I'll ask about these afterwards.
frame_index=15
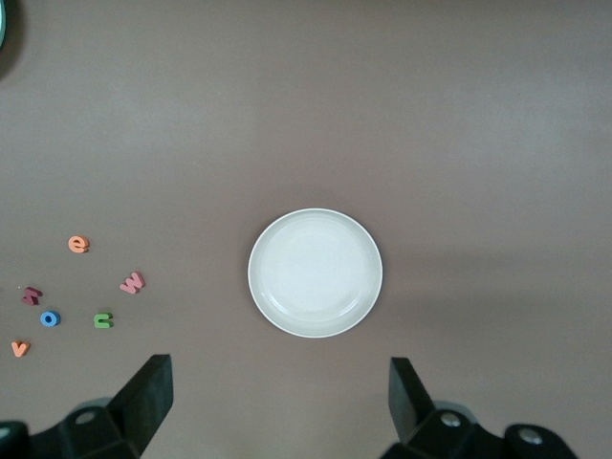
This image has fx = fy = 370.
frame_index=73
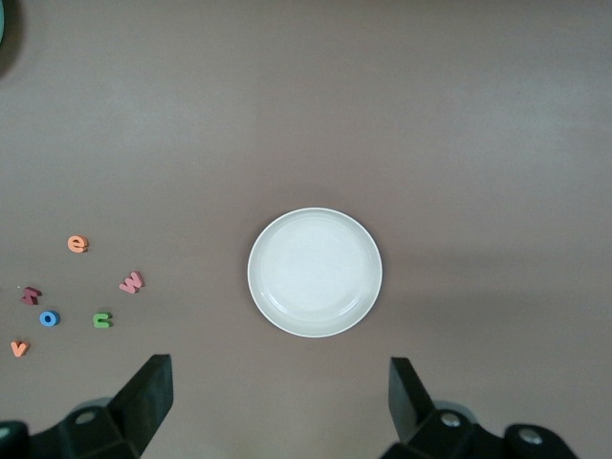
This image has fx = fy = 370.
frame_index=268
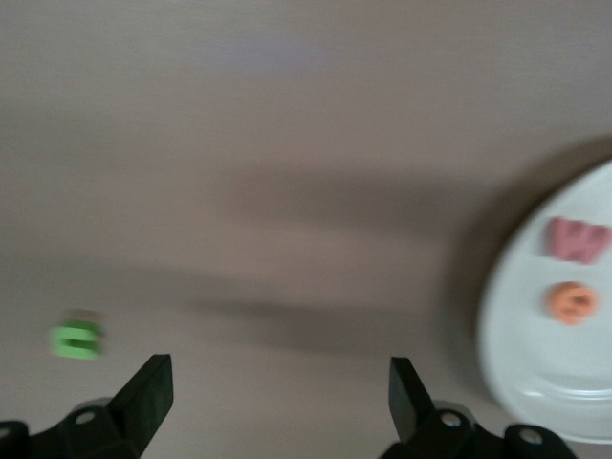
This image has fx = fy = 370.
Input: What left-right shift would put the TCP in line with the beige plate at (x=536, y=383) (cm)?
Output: Right 16.3 cm.
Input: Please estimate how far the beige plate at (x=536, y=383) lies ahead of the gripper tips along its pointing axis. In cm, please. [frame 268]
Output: 7.3 cm.
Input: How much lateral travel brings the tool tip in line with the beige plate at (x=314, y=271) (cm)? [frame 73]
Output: Right 2.3 cm.
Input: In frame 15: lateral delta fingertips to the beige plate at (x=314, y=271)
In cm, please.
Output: Right 2.3 cm.
